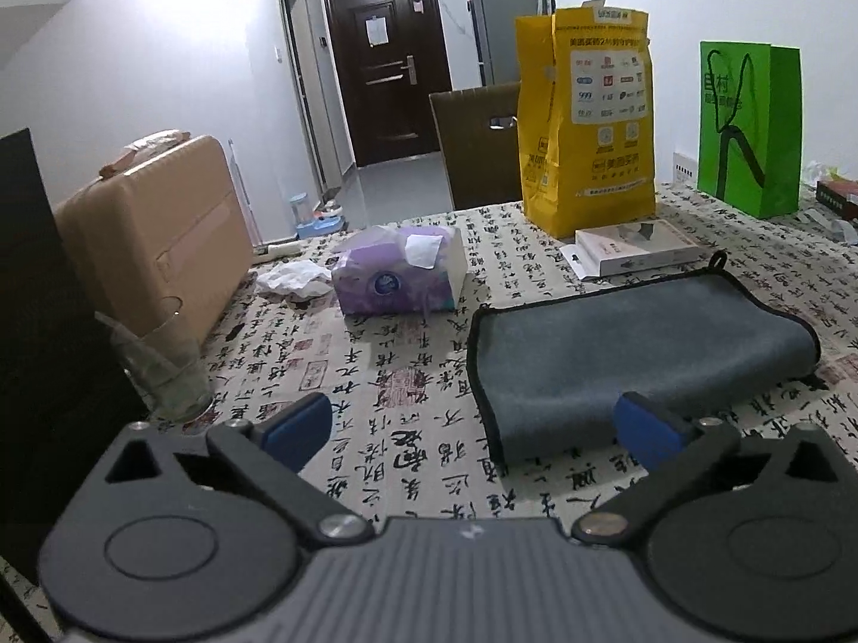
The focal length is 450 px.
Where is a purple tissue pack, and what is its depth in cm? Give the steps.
Location: (399, 270)
Endpoints: (398, 228), (399, 313)
Size in pixels = √((399 − 398)² + (313 − 228)²) = 85 px
Real size ≈ 9.2 cm
Distance = focal length × real size ÷ size in pixels = 450 × 9.2 ÷ 85 = 48.7 cm
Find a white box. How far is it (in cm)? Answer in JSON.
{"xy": [637, 246], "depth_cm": 50.2}
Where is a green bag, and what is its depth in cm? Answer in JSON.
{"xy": [750, 133], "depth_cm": 55.5}
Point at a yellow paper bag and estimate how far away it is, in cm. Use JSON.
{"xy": [584, 111], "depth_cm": 50.8}
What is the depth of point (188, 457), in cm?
7.5
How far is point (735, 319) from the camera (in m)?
0.363
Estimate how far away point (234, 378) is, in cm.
41.6
